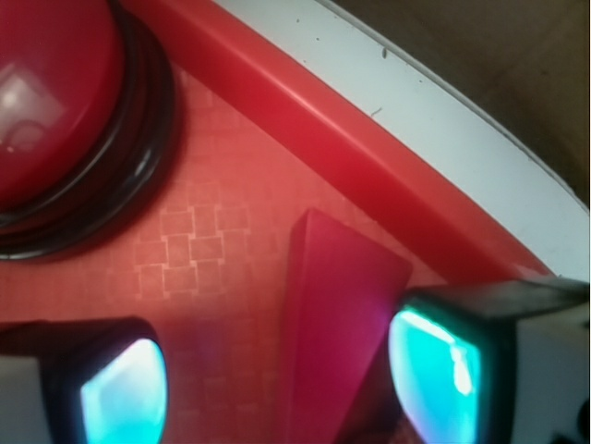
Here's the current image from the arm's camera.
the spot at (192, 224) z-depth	0.090 metres
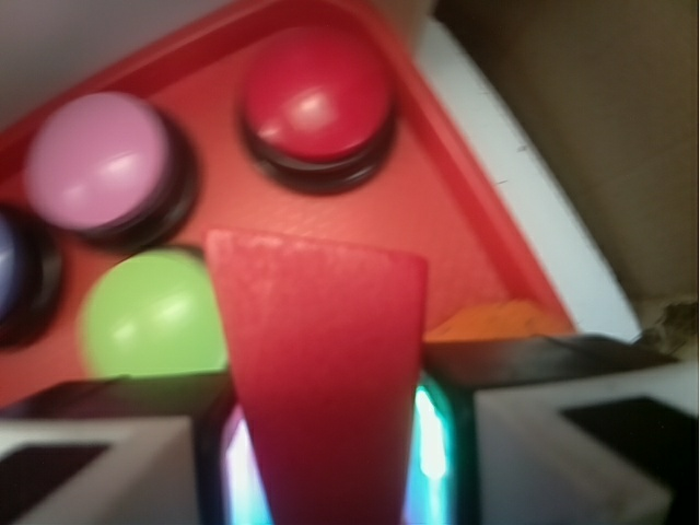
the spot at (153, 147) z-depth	0.164 metres
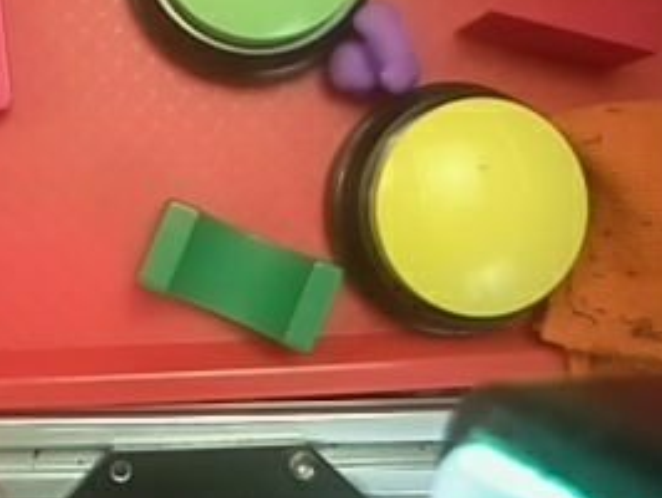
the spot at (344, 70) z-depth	0.290 metres
